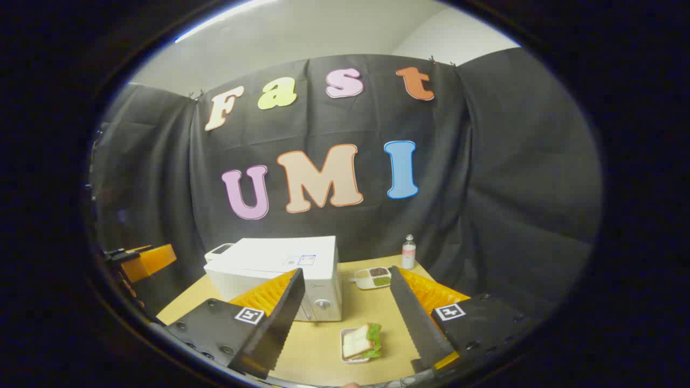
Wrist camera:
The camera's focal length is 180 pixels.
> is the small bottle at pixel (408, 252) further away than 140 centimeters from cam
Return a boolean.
False
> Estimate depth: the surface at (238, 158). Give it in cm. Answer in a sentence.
The camera depth at the surface at (238, 158) is 74.0 centimeters.
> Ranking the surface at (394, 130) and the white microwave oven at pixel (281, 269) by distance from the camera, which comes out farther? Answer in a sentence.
Of the surface at (394, 130) and the white microwave oven at pixel (281, 269), the one with the larger depth is the surface at (394, 130).
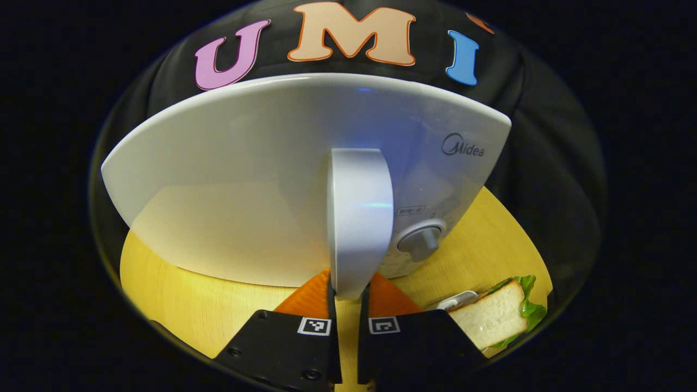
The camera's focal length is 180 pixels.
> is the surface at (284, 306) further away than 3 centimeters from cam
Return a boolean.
True
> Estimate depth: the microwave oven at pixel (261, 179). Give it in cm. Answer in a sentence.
The camera depth at the microwave oven at pixel (261, 179) is 7.8 centimeters.
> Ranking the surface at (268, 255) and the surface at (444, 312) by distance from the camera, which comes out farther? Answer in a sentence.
Of the surface at (268, 255) and the surface at (444, 312), the one with the larger depth is the surface at (268, 255).
